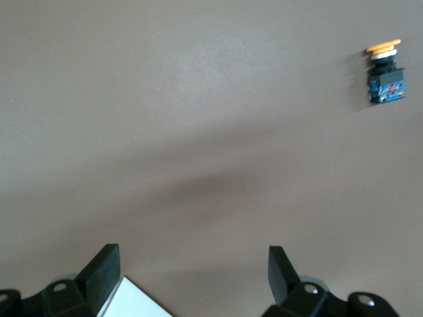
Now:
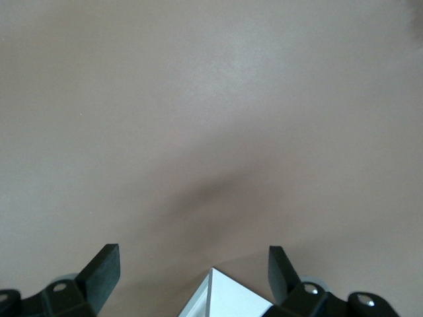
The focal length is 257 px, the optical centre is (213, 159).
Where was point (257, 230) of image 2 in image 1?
[173, 250]
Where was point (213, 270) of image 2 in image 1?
[124, 279]
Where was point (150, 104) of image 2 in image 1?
[87, 108]
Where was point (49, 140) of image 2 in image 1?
out of view
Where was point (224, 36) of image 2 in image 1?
[172, 58]
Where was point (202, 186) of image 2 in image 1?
[127, 198]
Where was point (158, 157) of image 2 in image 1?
[87, 161]
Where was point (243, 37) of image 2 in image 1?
[191, 63]
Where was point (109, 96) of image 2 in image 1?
[46, 90]
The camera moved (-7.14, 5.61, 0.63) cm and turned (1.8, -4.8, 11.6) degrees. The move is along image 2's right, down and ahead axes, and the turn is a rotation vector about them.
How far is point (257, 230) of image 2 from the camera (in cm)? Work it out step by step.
Same point in image 1: (173, 250)
Lens distortion: small
Corrected for the turn = (173, 250) rotated by (-1.8, 4.8, -11.6) degrees = (214, 263)
Parallax in x = 214 - 257 = -43 px
Pixels from centre = 214 - 213 = 1 px
Depth = (focal length · move right - pixels from centre · move ahead) / parallax = (257 · (-7.14) - 1 · 0.63) / (-43) = (-1834.98 - 0.63) / (-43) = -1835.61 / (-43) = 42.7 cm
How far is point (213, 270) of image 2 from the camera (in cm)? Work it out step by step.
Same point in image 1: (124, 279)
Lens distortion: small
Corrected for the turn = (124, 279) rotated by (-1.8, 4.8, -11.6) degrees = (172, 300)
Parallax in x = 172 - 213 = -41 px
Pixels from centre = 172 - 213 = -41 px
Depth = (focal length · move right - pixels from centre · move ahead) / parallax = (257 · (-7.14) - (-41) · 0.63) / (-41) = (-1834.98 - (-25.83)) / (-41) = -1809.15 / (-41) = 44.1 cm
